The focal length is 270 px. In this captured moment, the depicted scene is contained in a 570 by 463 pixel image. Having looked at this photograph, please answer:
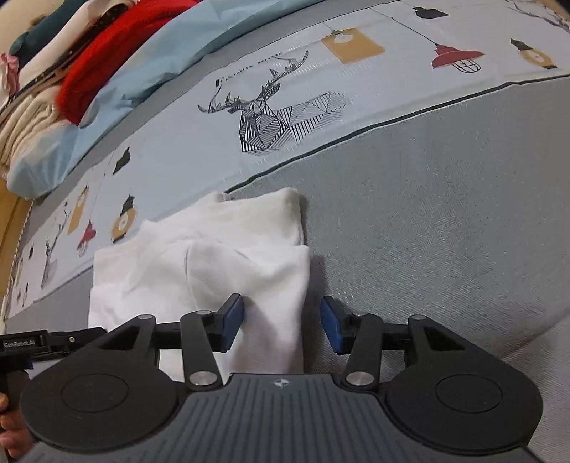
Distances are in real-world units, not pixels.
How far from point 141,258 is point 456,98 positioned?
0.314 meters

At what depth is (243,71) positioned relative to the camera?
1.230 ft

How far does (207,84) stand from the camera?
1.356 feet

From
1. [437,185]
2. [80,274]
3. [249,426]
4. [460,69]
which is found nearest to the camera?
[249,426]

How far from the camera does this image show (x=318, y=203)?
205 mm

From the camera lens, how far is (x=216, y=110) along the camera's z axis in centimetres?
34.7

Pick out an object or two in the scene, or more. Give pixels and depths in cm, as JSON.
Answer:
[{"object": "patterned strip", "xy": [270, 118], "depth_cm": 28.1}, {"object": "light blue quilt", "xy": [149, 71], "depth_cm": 54.3}]

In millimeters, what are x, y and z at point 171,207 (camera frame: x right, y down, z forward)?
(-129, -35, 289)

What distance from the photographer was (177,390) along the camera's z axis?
0.052 m

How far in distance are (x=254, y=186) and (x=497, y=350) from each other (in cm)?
23.2

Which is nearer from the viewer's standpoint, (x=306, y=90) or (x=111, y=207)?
(x=306, y=90)

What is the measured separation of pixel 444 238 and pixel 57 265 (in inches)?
25.78

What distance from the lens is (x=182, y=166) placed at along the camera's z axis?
318 mm

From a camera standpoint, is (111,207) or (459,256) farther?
(111,207)

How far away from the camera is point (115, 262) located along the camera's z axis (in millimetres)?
229

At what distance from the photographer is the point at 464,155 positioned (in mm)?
165

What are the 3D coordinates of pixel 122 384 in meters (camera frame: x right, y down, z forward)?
(-0.038, 0.035, 0.048)

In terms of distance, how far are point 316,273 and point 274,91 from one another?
0.246 meters
